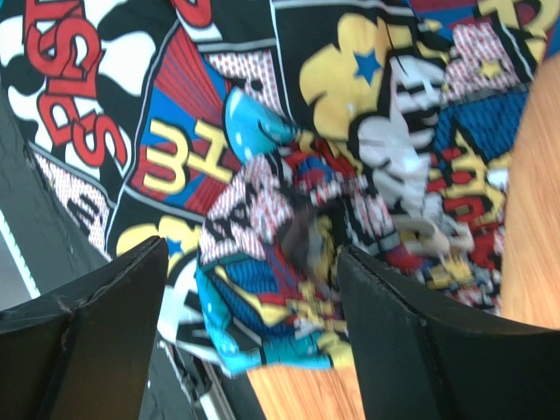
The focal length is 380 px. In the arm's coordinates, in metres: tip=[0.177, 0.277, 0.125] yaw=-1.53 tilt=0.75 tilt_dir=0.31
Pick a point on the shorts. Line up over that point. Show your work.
Shorts: at (305, 174)
Spot straight below the gripper: (274, 228)
Gap right in the picture ~ 0.013 m
Gap up in the picture ~ 0.025 m
Picture right, in the arm's axes = (cos(yaw), sin(yaw)) = (cos(-1.53), sin(-1.53)) = (0.041, -0.999)
Picture up, in the arm's axes = (-sin(yaw), cos(yaw)) = (0.999, 0.041)
Move = gap right * picture right + gap up * picture up = 0.013 * (0.041, -0.999) + 0.025 * (0.999, 0.041) = (0.026, -0.012) m
New position = tip + move = (0.177, 0.277) + (0.026, -0.012) = (0.203, 0.265) m
Length of the move = sqrt(0.026**2 + (-0.012)**2) = 0.029 m
Lined up before moving (within 0.02 m)? 0.029 >= 0.02, so no
